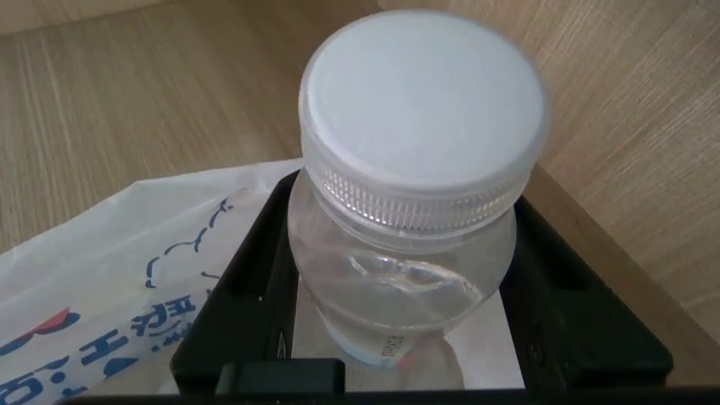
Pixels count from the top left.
**Question:** How far is the spot at column 41, row 27 from where the picture was taken? [metres] Digits only.
**Answer:** 0.338

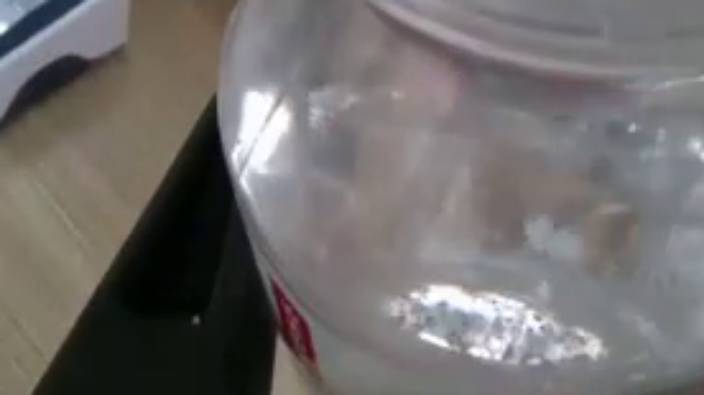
**Question:** How far is the spot at column 151, row 166 from where the picture was taken? [metres] Digits only.
**Answer:** 0.432

